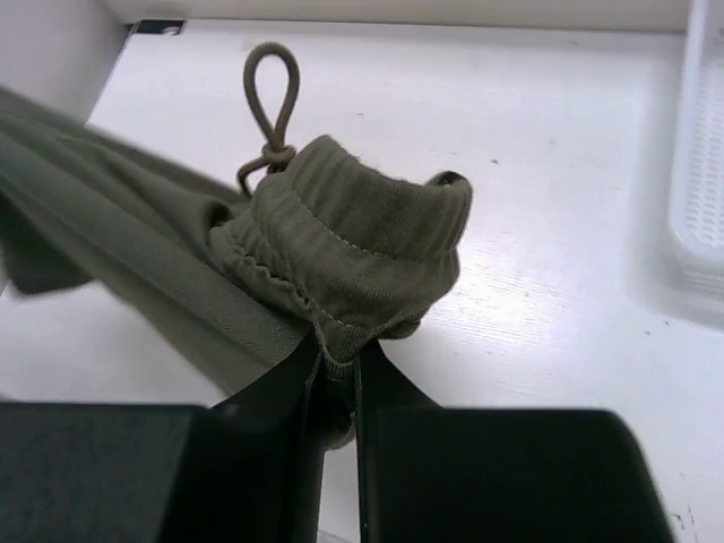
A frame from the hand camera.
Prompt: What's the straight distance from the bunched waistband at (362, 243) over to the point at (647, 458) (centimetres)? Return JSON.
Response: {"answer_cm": 45.7}

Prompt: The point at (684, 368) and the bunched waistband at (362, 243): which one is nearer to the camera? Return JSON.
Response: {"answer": "bunched waistband at (362, 243)"}

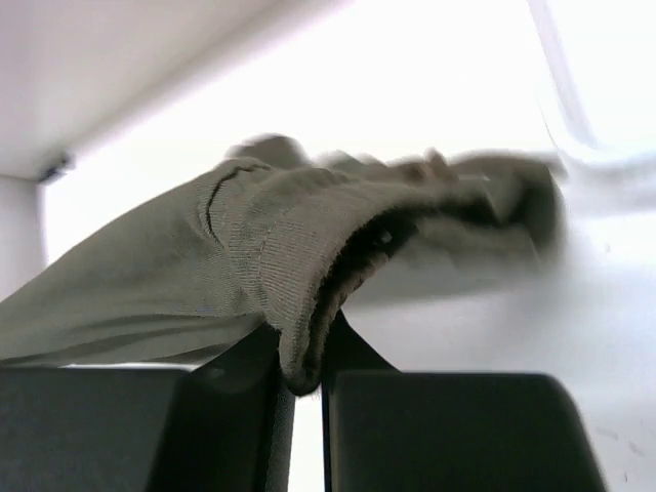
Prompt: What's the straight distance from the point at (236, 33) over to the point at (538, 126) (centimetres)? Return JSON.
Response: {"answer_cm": 41.0}

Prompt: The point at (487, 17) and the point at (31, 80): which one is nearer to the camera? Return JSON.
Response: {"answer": "point at (487, 17)"}

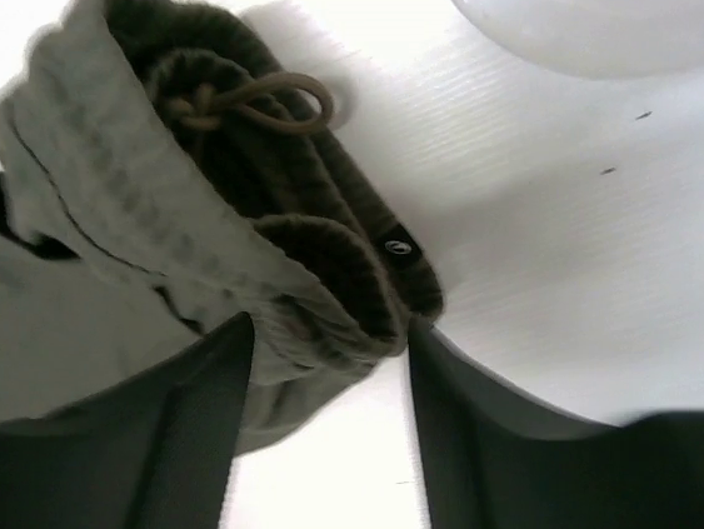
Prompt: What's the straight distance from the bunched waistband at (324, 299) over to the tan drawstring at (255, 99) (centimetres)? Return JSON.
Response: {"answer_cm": 7.9}

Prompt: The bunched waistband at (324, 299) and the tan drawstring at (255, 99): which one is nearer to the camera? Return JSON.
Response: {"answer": "bunched waistband"}

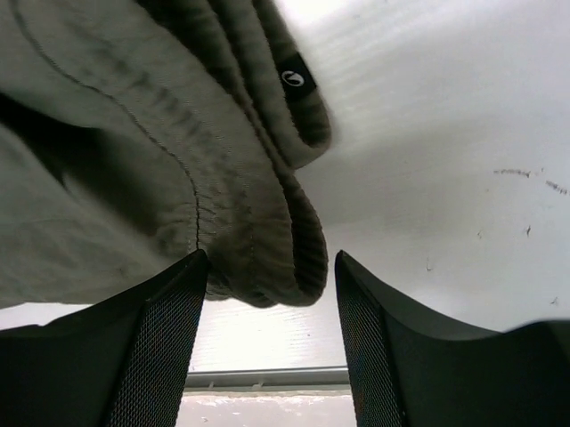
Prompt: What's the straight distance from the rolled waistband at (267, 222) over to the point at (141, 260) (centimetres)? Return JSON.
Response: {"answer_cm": 9.0}

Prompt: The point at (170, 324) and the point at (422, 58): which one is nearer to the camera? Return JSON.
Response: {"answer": "point at (170, 324)"}

